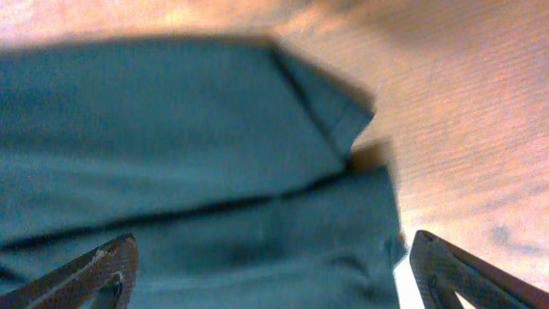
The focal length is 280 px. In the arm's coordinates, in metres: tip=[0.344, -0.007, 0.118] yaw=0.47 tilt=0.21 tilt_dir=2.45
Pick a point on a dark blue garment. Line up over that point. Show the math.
Dark blue garment: at (176, 140)
Going straight down, the gripper lands at: (286, 160)
Error right in the image ≈ -0.089 m
Error up in the image ≈ 0.014 m
Image right, in the arm's axes = (cos(yaw), sin(yaw)) = (cos(0.47), sin(0.47)) = (0.892, 0.453)
Image up, in the arm's axes = (-sin(yaw), cos(yaw)) = (-0.453, 0.892)
Move = error right · image right + error up · image up = -0.089 · (0.892, 0.453) + 0.014 · (-0.453, 0.892) = (-0.086, -0.028) m
Goal = tip + move = (0.344, -0.007) + (-0.086, -0.028) = (0.258, -0.035) m
Length of the move = √((-0.086)² + (-0.028)²) = 0.090 m
Lined up to begin with (within 0.02 m)? 0.090 ≥ 0.02, so no
